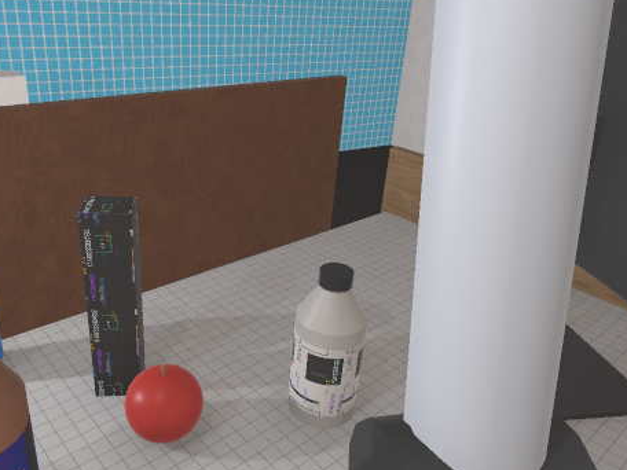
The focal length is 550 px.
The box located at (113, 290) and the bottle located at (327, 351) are 20 centimetres apart.
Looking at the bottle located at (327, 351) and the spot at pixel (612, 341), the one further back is the spot at pixel (612, 341).
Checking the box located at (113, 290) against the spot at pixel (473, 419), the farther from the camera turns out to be the box located at (113, 290).
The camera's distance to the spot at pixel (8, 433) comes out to 31 centimetres.
